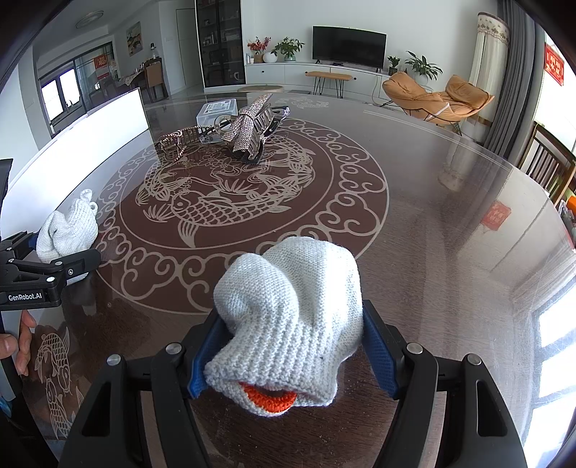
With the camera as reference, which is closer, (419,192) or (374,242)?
(374,242)

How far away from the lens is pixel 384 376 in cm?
6.9

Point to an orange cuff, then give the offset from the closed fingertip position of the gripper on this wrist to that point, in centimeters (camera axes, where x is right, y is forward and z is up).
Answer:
(271, 403), offset (-0.9, -6.0, -2.3)

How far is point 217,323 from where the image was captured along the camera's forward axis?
0.091m

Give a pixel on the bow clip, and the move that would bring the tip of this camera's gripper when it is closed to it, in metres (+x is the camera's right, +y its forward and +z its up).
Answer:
[248,122], offset (-0.045, 0.073, 0.166)

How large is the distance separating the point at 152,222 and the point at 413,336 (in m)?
0.226

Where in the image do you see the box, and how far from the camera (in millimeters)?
[218,108], 284 millimeters

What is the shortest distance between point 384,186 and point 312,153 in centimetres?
9.1

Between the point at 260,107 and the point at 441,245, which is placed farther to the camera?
the point at 260,107

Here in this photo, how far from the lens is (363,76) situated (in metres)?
1.906

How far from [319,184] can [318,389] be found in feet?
0.569

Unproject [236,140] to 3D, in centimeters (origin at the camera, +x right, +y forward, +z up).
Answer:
(-5.7, 20.6, 11.1)

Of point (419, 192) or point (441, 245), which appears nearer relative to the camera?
point (441, 245)

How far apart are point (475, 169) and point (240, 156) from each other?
14.11 inches

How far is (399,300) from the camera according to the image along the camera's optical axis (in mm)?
129

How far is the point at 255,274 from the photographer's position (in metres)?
0.095

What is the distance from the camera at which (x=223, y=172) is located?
21.9cm

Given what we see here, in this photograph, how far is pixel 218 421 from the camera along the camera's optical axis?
85 millimetres

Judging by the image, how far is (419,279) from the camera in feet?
0.450

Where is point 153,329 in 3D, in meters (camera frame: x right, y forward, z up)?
(-0.089, 0.116, -0.053)
